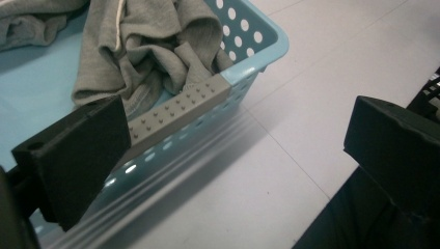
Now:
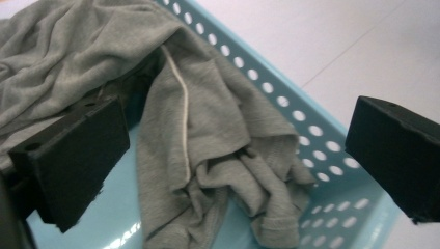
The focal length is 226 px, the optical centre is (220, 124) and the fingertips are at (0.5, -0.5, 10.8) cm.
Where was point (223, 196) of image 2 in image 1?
[157, 84]
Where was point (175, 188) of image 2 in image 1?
[102, 44]
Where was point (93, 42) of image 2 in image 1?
out of view
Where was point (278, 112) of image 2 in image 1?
[203, 1]
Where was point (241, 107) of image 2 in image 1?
[176, 4]
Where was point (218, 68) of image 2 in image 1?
out of view
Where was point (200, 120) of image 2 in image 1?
[137, 9]
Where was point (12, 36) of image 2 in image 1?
out of view
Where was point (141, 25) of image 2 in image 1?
out of view
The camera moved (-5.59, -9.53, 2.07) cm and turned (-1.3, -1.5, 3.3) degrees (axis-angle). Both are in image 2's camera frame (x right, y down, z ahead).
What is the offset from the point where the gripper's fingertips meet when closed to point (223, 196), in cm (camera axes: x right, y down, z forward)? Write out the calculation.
Match in image 1: (157, 84)
Lens distortion: small
With the camera's turn undone = (157, 84) rotated by (1.3, 1.5, -3.3) degrees = (161, 83)
Shift in y = 83 - 196 = -113 px
Pixels from centre = 83 - 124 = -41 px
Depth = (focal length * move down - pixels from centre * move ahead) / shift = (226 * (-9.53) - (-41) * 2.07) / (-113) = (-2153.78 - (-84.87)) / (-113) = -2068.91 / (-113) = 18.3 cm
Right of the camera = (x - centre x) * depth / focal length = (223 - 220) * 18.3 / 226 = 0.2 cm
Down from the camera = (y - centre y) * depth / focal length = (196 - 124) * 18.3 / 226 = 5.8 cm
From the fingertips = (right, down, depth) - fingertips = (0.2, 5.8, 18.3) - (0.5, -0.5, 10.8) = (-0.3, 6.3, 7.5) cm
Would the fingertips close on that exact spot? no
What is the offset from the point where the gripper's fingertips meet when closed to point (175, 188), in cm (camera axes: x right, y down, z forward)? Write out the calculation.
Match in image 1: (102, 44)
Lens distortion: small
With the camera's turn undone = (102, 44) rotated by (1.3, 1.5, -3.3) degrees = (104, 46)
Shift in y = 46 - 188 = -142 px
Pixels from centre = 46 - 124 = -78 px
Depth = (focal length * move down - pixels from centre * move ahead) / shift = (226 * (-9.53) - (-78) * 2.07) / (-142) = (-2153.78 - (-161.46)) / (-142) = -1992.32 / (-142) = 14.0 cm
Right of the camera = (x - centre x) * depth / focal length = (175 - 220) * 14.0 / 226 = -2.8 cm
Down from the camera = (y - centre y) * depth / focal length = (188 - 124) * 14.0 / 226 = 4.0 cm
From the fingertips = (right, down, depth) - fingertips = (-2.8, 4.0, 14.0) - (0.5, -0.5, 10.8) = (-3.3, 4.5, 3.2) cm
Would the fingertips close on that exact spot? no
